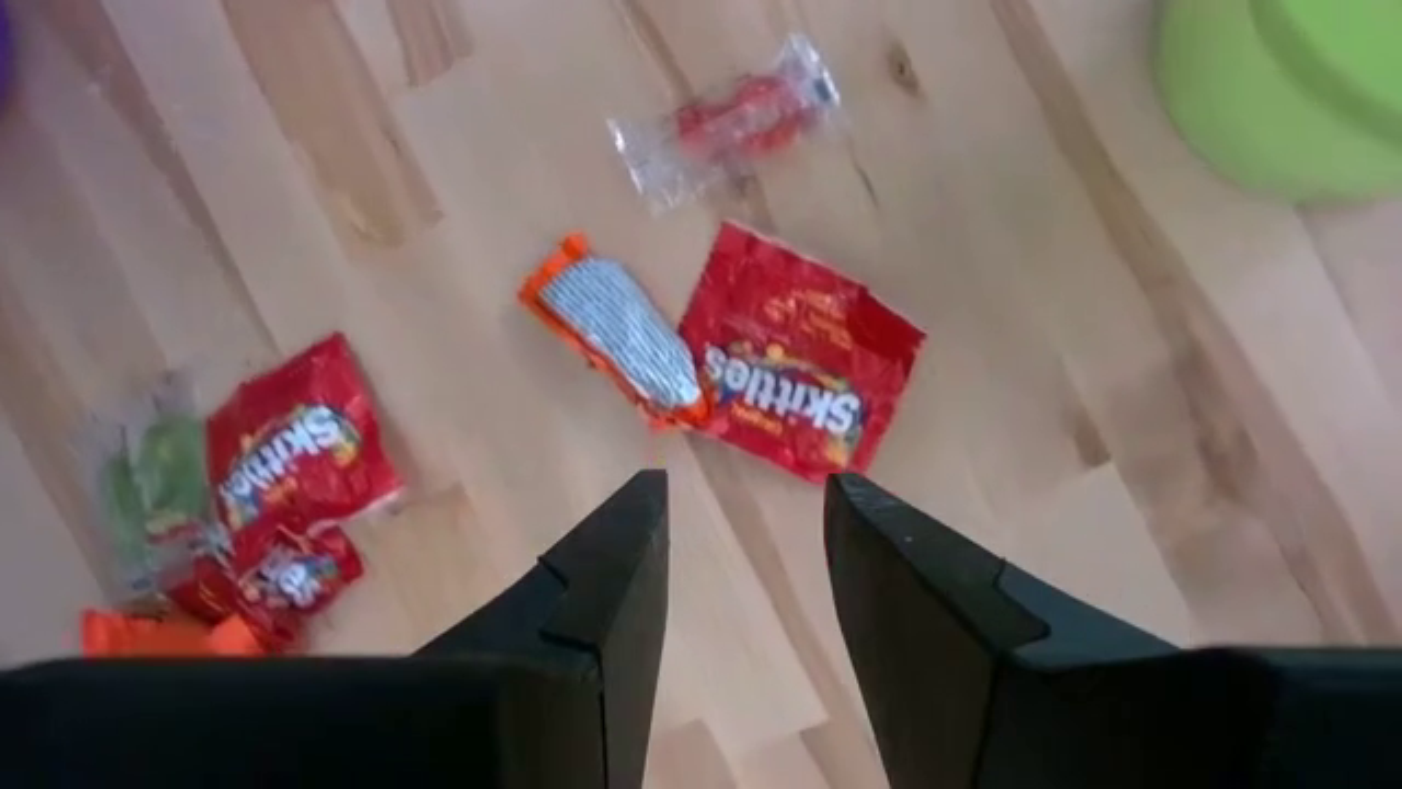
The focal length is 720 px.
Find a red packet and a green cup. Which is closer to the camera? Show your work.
Red packet: at (805, 349), depth: about 25.1 cm
Green cup: at (1278, 66), depth: about 17.1 cm
Compare the depths: 17.1 < 25.1
Closer to the camera: green cup
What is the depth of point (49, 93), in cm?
28.7
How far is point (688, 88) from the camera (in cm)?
25.7
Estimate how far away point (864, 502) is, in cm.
9.1
